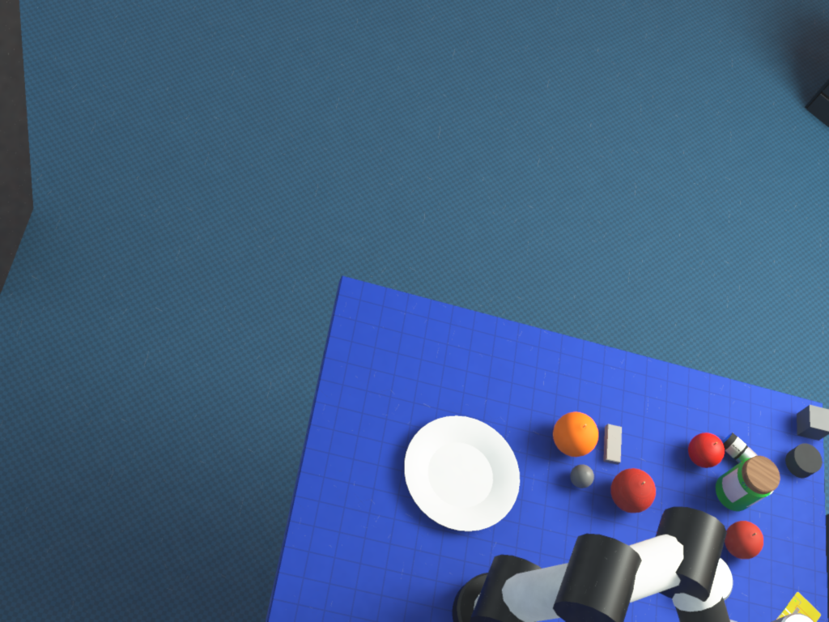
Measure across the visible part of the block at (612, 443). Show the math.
Physical size ≈ 6.6 cm
Edge pixels: (611, 462), (613, 425)
Apparent size = √((613 − 611)² + (462 − 425)²) = 37 px
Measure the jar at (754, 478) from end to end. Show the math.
Physical size ≈ 11.4 cm
Edge pixels: (721, 501), (774, 465)
Apparent size = √((774 − 721)² + (501 − 465)²) = 64 px
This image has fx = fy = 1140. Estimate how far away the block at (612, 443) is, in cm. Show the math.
Distance = focal length × physical size / apparent size = 1140 × 6.6 / 37 = 203.4 cm
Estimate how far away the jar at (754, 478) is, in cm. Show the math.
Distance = focal length × physical size / apparent size = 1140 × 11.4 / 64 = 203.1 cm
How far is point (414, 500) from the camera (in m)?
1.833
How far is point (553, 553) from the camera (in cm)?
187.0
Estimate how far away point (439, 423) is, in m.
1.906
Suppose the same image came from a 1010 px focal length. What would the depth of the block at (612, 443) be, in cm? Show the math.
Distance = focal length × physical size / apparent size = 1010 × 6.6 / 37 = 180.2 cm
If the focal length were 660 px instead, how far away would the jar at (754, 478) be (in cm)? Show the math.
Distance = focal length × physical size / apparent size = 660 × 11.4 / 64 = 117.6 cm
